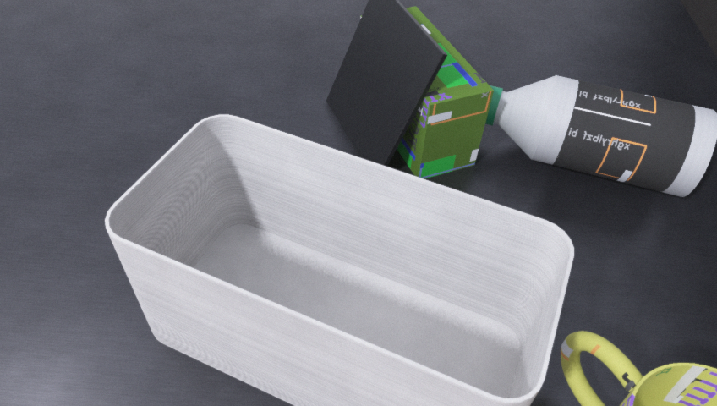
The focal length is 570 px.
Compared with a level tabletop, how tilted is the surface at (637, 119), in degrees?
Roughly 30°
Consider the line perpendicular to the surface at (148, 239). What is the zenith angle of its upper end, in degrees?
Roughly 90°
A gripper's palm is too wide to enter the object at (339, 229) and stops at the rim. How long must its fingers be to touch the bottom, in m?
Roughly 0.096 meters
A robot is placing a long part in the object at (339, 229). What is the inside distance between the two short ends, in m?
Roughly 0.211 meters
